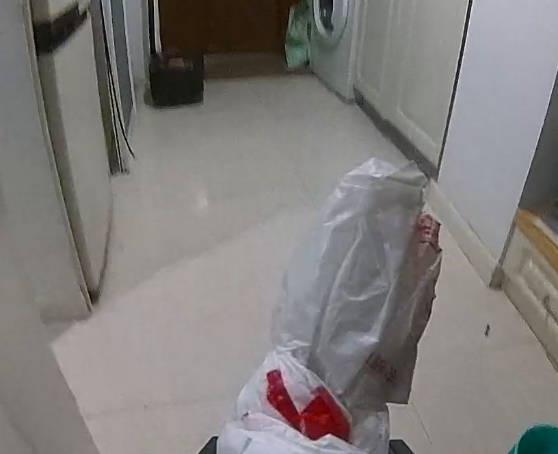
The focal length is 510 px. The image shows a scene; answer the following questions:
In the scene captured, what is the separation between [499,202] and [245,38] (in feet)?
6.99

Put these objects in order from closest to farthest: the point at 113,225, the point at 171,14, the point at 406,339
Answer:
1. the point at 406,339
2. the point at 113,225
3. the point at 171,14

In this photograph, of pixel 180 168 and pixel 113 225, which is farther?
pixel 180 168

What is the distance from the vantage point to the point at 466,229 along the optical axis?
4.779ft

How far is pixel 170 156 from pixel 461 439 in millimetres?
1456

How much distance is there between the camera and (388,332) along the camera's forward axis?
13.8 centimetres

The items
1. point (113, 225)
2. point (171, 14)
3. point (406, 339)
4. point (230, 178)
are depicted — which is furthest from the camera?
point (171, 14)

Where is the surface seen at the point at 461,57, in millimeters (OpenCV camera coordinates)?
(529, -527, 1413)

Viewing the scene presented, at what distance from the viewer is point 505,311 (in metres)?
1.26

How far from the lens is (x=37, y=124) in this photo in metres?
0.93

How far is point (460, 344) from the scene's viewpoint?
1.15m

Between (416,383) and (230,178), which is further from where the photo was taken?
(230,178)

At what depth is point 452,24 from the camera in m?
1.46

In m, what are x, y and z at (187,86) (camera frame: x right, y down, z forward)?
(-0.432, -0.679, 2.357)

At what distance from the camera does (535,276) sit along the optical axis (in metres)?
1.15

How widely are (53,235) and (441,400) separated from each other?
931 mm

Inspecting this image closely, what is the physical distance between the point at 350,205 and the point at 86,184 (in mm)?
1181

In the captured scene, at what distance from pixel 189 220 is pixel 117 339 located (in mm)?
515

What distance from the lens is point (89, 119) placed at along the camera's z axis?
4.283 ft

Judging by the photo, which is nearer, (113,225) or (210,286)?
(210,286)

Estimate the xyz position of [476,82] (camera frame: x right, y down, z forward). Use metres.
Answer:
(0.548, -0.432, 1.345)

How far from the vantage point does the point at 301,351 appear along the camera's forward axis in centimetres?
14.1

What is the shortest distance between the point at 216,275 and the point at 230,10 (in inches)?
81.52
